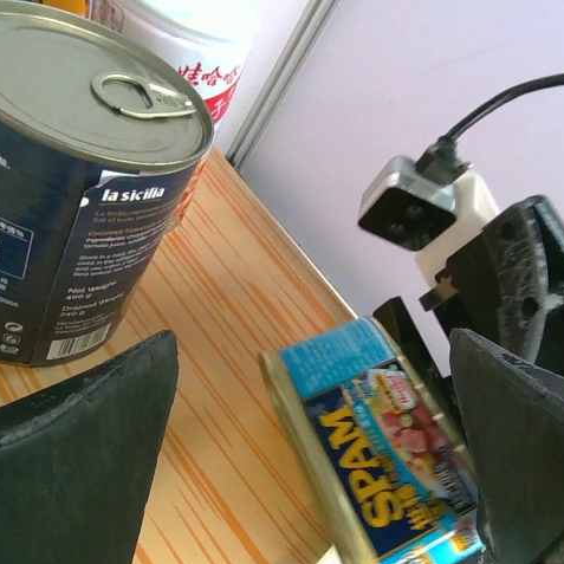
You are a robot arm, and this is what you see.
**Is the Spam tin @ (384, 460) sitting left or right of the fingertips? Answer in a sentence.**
For alignment with the Spam tin @ (384, 460), the direction of travel is right.

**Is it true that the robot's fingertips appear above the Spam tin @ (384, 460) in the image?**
Yes.

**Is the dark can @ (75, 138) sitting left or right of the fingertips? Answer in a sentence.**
For alignment with the dark can @ (75, 138), the direction of travel is left.

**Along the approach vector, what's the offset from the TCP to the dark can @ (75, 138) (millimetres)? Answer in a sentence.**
The forward offset of the dark can @ (75, 138) from the gripper's fingertips along the gripper's pointing direction is 27 millimetres.

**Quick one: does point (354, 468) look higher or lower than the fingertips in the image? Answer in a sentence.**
In the image, point (354, 468) appears lower than the fingertips.

